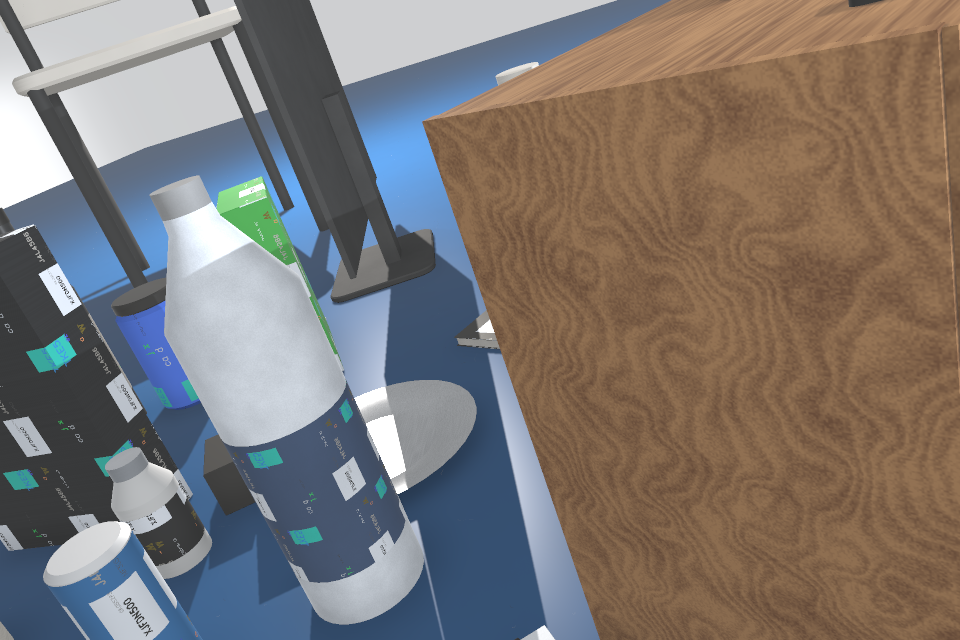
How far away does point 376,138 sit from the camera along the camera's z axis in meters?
2.560

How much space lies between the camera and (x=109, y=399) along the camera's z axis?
26.51 inches

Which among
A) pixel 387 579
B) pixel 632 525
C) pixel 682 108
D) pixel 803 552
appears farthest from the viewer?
pixel 387 579

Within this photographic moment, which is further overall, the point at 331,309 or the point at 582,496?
the point at 331,309

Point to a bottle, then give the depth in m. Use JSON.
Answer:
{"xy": [157, 513], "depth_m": 0.613}

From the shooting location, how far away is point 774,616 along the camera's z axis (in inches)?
12.64

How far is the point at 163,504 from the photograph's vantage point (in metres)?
0.616

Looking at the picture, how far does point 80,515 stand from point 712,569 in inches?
24.49

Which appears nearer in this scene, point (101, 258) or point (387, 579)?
point (387, 579)

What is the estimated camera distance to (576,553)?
39.9cm

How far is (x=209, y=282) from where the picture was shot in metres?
0.428

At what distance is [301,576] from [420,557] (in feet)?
0.284

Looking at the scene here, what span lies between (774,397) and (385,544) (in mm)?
324

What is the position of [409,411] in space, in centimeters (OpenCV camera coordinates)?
(-7.1, 9.2, 75.4)

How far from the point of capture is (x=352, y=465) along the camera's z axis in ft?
1.594

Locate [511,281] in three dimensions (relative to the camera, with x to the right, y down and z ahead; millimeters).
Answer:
(14, -17, 322)

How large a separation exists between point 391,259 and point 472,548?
2.346 feet

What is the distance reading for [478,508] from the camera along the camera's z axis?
58.8cm
